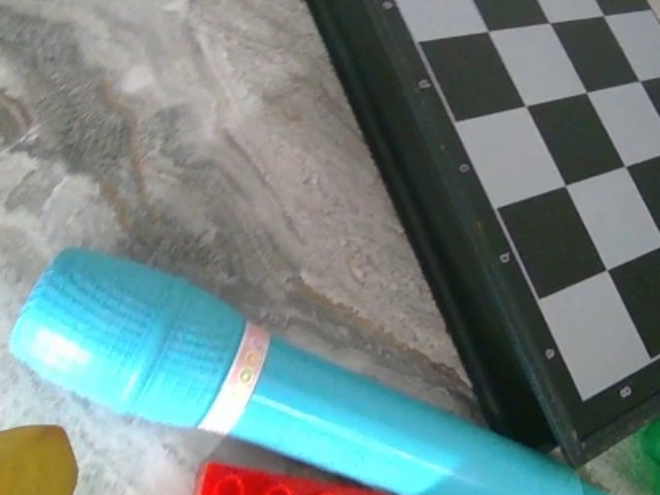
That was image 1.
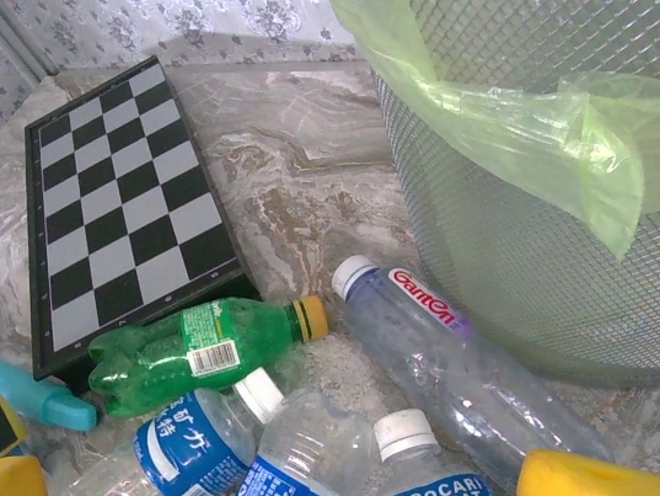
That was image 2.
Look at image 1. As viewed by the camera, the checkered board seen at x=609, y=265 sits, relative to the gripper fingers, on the right.
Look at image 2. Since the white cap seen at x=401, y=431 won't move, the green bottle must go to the right in the image to meet it.
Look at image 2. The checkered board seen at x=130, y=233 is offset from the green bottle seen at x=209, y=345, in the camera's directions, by 8.2 centimeters left, 8.5 centimeters up and 10.4 centimeters forward.
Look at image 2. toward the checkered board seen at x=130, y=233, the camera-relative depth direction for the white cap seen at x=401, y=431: farther
